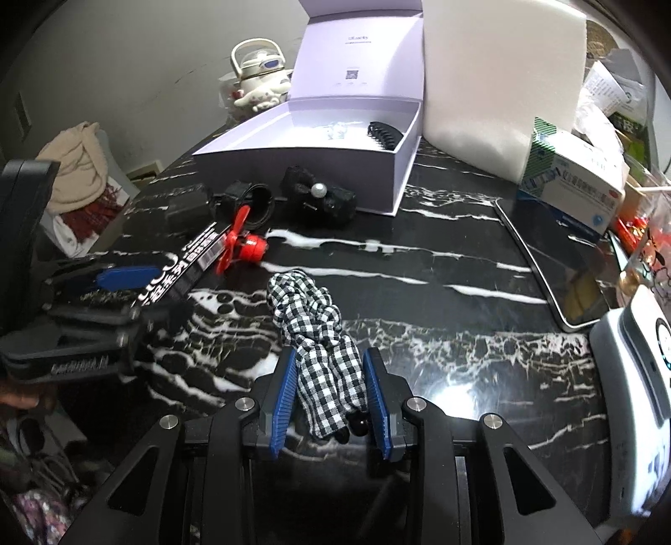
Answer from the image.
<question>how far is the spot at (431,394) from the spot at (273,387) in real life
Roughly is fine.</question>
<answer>83 mm.</answer>
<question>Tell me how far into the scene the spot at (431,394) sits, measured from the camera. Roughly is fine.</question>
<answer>119 mm.</answer>
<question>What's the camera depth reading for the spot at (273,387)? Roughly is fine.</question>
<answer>86 mm.</answer>
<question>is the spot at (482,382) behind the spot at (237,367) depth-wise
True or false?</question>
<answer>False.</answer>
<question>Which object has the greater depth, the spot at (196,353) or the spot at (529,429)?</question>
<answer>The spot at (196,353).</answer>
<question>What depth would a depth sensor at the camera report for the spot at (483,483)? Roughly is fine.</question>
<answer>46 mm.</answer>
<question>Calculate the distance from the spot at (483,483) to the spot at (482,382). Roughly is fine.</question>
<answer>83 mm.</answer>
